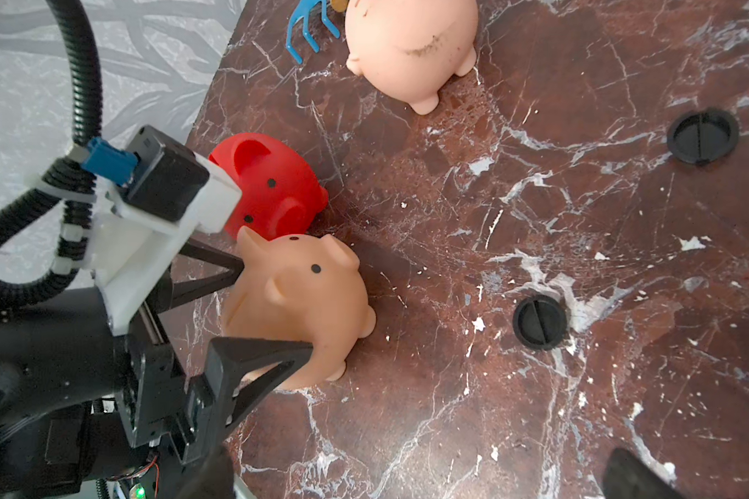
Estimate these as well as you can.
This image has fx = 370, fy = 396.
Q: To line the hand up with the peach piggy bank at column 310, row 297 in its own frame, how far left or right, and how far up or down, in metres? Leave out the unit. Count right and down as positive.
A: [-0.076, 0.057]
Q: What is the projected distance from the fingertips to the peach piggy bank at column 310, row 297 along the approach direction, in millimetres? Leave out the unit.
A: 159
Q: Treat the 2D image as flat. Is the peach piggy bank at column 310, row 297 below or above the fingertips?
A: above
